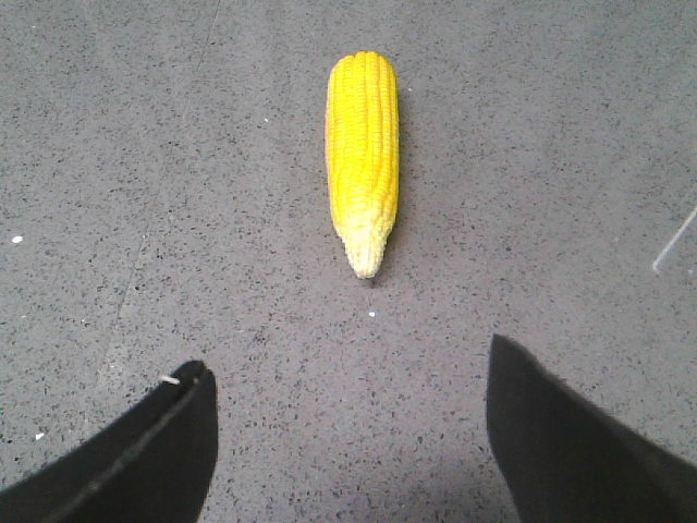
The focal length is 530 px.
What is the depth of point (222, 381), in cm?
29.4
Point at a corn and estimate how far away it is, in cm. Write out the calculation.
Location: (362, 138)
Edges: (327, 165), (398, 165)
Size in pixels = 398 - 327 = 71 px
True size ~ 4.6 cm
Depth = focal length * true size / size in pixels = 530 * 4.6 / 71 = 34.3 cm
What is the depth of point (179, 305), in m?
0.321
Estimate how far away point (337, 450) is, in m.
0.274
